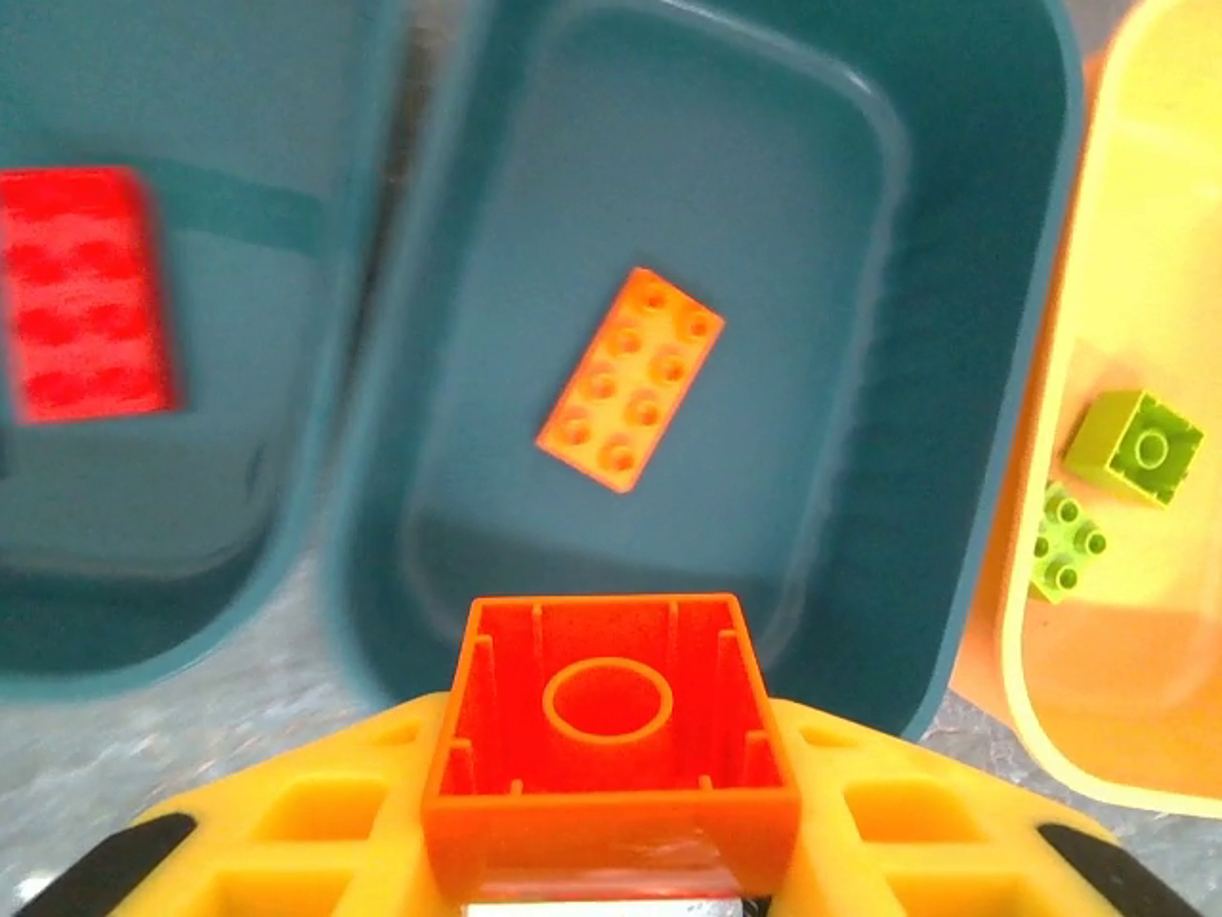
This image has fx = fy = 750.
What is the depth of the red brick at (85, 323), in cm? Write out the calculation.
Physical size ≈ 6.3 cm
Edge pixels: (67, 168), (96, 417)
Size in the image = √((96 - 67)² + (417 - 168)²) = 251 px
Depth = focal length × physical size / size in the image = 750 × 6.3 / 251 = 18.8 cm
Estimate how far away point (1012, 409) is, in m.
0.200
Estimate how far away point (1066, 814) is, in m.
0.064
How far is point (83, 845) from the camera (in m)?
0.215
